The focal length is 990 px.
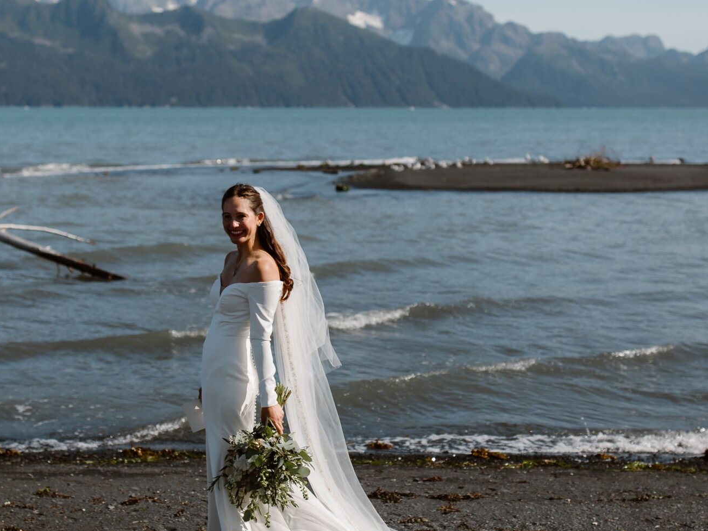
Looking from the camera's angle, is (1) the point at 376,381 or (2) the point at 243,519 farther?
(1) the point at 376,381

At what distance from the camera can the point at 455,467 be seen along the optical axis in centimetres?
1038

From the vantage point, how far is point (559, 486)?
965cm

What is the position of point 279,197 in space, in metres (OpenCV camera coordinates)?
(-3.22, -2.94, 42.16)

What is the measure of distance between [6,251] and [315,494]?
73.8 ft

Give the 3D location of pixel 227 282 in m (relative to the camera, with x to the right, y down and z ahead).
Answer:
(-0.79, 0.11, 6.19)

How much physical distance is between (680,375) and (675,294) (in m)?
6.86

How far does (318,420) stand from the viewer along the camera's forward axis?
6276 mm

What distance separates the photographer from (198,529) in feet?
25.9

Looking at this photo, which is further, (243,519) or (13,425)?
(13,425)

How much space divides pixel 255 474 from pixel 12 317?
13127mm

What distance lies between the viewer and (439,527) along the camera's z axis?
8.16 metres

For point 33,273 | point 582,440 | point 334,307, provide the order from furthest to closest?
point 33,273, point 334,307, point 582,440

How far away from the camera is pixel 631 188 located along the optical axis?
4789cm

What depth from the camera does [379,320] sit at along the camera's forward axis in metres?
17.7

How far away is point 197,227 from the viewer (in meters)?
31.4

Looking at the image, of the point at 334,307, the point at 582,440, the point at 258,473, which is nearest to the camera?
the point at 258,473

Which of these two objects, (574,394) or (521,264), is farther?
(521,264)

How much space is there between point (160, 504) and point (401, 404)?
4.86 m

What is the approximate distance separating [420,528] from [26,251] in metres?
17.7

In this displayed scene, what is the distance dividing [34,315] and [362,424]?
8.39 m

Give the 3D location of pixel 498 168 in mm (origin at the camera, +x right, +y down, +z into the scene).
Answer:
(8533, -5733, 58581)

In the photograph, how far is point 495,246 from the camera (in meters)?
27.7
